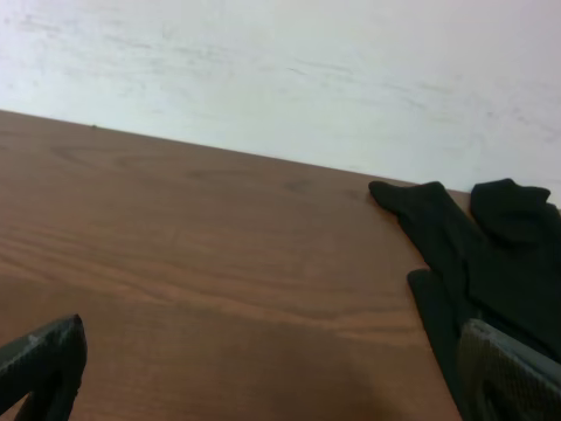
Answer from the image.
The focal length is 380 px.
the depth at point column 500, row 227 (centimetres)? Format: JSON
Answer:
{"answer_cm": 50.2}
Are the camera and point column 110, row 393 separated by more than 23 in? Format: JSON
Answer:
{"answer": false}
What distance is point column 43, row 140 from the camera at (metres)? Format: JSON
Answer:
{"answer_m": 0.533}
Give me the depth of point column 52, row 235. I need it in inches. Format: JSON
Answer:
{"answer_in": 14.4}
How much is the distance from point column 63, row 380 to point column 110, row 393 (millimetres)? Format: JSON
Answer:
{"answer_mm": 189}
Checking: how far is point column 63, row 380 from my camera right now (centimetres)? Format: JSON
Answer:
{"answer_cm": 8.5}
